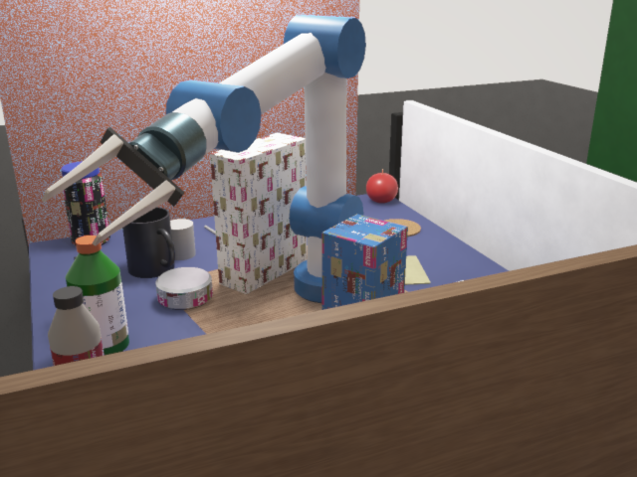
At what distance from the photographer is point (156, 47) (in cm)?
135.7

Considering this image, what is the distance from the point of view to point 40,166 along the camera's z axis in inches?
53.30

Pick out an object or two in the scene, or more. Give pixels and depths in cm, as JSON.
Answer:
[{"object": "jar", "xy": [86, 205], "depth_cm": 117.1}, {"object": "mug", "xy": [149, 244], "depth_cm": 107.2}]

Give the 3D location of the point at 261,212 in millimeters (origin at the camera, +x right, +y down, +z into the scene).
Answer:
(-88, -41, 1020)

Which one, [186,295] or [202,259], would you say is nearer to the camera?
[186,295]

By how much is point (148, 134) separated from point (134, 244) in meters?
0.409

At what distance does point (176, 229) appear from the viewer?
113.6 cm

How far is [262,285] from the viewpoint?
106.7 cm

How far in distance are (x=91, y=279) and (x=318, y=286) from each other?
33.2 centimetres

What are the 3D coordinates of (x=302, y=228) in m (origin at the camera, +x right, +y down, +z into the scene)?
(-0.025, -0.016, 0.992)

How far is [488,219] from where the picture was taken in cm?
122.3

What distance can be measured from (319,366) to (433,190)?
946mm

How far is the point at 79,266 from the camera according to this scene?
83.8cm

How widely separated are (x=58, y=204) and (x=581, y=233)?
1029 millimetres

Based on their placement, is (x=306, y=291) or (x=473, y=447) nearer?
(x=473, y=447)

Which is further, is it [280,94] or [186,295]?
[186,295]

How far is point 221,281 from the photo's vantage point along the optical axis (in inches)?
41.98

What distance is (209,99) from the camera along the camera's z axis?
766 mm
